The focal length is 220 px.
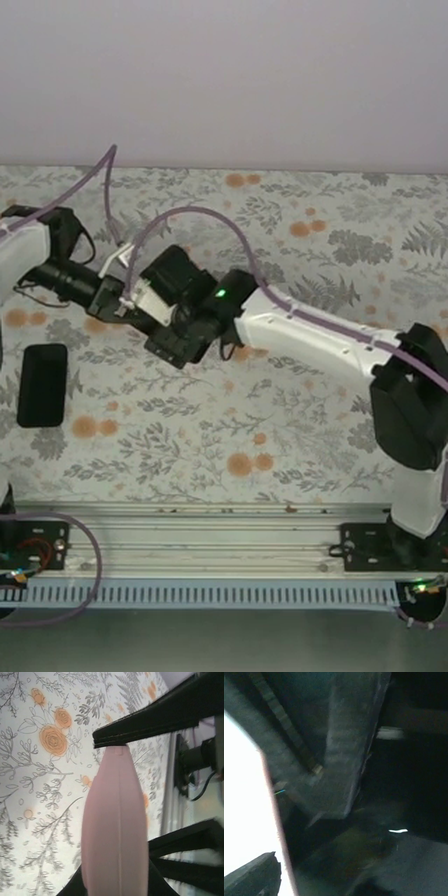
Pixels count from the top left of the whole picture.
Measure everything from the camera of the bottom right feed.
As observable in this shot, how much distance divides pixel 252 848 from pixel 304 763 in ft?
0.532

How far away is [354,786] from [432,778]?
0.030 meters

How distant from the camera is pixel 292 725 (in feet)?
0.193

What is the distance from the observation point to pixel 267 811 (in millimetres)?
202

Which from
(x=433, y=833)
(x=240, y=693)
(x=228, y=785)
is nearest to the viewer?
(x=240, y=693)

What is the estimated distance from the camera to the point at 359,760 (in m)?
0.058

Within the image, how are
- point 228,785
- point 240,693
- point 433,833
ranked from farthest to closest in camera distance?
point 228,785 > point 433,833 > point 240,693

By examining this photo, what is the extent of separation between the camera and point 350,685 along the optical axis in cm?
4.5

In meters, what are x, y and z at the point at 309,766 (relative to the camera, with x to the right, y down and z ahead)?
(-0.007, -0.005, 0.063)

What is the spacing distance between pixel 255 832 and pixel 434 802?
6.50 inches

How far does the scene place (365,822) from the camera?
0.280 ft

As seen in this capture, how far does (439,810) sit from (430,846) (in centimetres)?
1.7

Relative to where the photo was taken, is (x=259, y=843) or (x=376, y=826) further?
(x=259, y=843)

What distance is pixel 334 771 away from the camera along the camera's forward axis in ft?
0.204

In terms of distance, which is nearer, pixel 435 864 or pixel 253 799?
pixel 435 864

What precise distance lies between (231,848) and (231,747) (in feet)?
0.280

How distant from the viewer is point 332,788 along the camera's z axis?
6.6cm

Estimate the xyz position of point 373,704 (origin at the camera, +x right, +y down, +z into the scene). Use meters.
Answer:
(0.008, -0.017, 0.047)

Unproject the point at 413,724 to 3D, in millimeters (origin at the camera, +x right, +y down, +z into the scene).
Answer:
(25, -19, 67)

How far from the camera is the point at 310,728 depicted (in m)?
0.057

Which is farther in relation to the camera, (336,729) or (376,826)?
(376,826)

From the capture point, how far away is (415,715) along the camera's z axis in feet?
0.217

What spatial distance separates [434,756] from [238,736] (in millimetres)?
177
